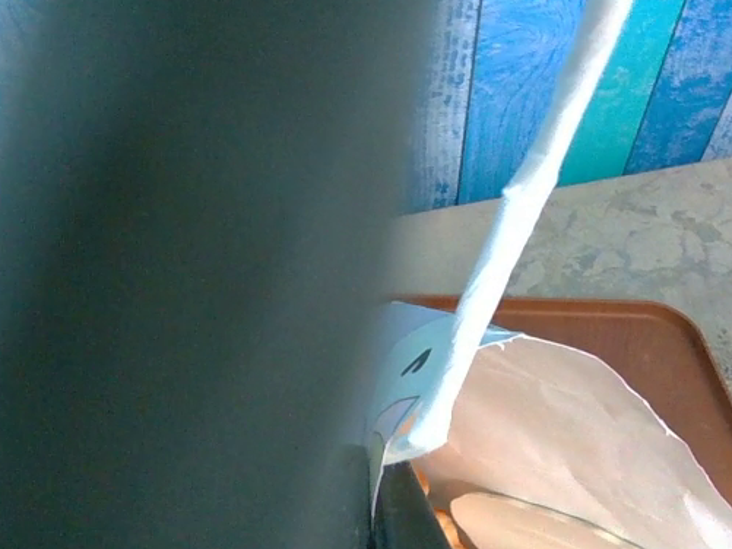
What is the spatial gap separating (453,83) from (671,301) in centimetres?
25.6

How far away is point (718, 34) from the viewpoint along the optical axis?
20.27 inches

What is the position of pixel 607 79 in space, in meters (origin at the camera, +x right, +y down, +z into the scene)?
(0.221, -0.179, 0.519)

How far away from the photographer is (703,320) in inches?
17.78

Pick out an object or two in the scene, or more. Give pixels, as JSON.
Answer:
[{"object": "cord handle", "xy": [539, 174]}]

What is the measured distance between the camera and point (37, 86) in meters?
0.392

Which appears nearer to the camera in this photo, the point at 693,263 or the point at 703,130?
the point at 693,263

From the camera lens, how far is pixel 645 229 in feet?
1.725

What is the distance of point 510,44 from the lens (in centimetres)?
47.0

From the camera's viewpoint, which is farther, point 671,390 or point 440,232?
point 440,232

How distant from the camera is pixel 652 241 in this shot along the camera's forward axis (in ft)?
1.689

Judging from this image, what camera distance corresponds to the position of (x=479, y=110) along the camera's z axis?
19.90 inches

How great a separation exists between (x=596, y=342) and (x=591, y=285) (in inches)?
2.49

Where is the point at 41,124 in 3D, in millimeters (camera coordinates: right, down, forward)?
(-229, -106, 400)

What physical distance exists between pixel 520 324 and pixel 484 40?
231 mm

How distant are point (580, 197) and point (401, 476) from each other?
53.3cm

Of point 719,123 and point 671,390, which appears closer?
point 671,390

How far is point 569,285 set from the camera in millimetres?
478
